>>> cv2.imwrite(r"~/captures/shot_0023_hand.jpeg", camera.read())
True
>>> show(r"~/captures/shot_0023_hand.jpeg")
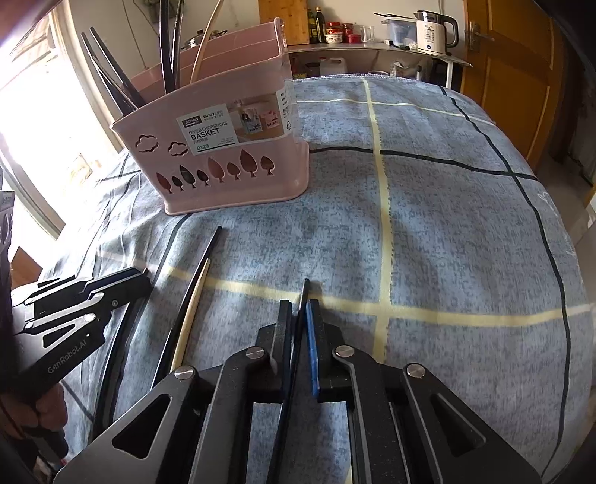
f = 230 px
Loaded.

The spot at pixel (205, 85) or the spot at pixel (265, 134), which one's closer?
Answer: The spot at pixel (205, 85).
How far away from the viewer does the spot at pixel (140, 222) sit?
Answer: 0.202 m.
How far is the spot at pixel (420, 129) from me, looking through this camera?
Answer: 0.216 m.
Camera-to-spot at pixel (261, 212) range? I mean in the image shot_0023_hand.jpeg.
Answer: 0.174 m.
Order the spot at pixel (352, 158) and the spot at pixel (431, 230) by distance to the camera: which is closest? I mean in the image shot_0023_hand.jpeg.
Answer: The spot at pixel (431, 230).
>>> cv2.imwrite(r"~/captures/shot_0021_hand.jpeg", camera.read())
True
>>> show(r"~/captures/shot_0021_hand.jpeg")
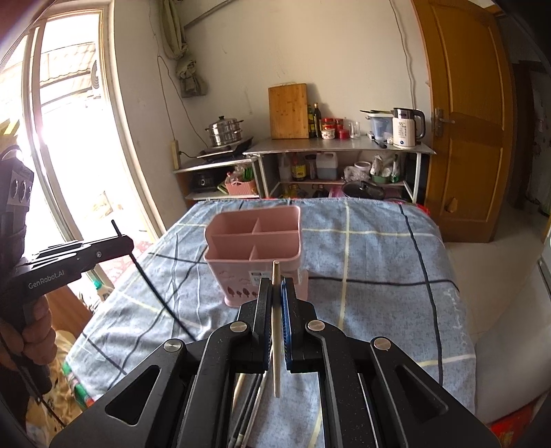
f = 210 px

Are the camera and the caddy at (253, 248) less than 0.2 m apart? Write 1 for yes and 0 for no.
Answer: 0
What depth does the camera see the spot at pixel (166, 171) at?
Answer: 1.457 m.
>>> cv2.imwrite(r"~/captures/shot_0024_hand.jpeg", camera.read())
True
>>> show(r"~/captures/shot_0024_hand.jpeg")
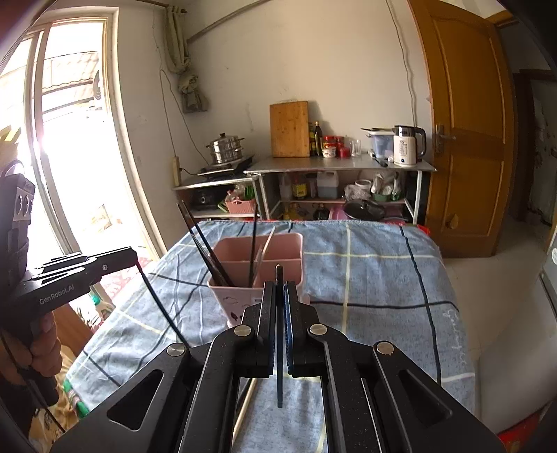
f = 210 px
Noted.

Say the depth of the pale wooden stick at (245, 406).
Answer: 0.229 m.
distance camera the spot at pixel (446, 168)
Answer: 1.001 m.
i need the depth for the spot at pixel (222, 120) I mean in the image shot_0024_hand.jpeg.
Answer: 1.645 m.
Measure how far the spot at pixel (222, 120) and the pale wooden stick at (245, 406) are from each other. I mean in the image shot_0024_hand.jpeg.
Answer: 1.927 m.
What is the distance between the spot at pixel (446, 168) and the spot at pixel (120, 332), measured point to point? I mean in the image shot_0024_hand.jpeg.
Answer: 1.702 m.
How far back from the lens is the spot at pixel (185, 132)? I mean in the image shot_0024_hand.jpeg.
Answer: 1.556 m.
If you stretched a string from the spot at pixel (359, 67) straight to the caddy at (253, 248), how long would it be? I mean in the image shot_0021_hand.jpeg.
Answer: 1.582 m.
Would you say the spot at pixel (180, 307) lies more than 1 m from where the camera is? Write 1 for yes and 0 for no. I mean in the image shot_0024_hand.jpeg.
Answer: 0
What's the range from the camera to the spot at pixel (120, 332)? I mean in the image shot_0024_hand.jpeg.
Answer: 0.355 m.
